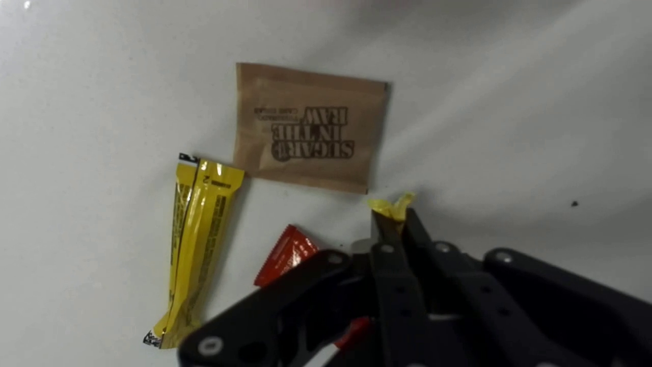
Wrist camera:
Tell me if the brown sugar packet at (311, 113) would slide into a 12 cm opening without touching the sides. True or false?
True.

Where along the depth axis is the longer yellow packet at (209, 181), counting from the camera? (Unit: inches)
6.8 in.

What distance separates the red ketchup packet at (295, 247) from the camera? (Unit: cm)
18.3 cm.

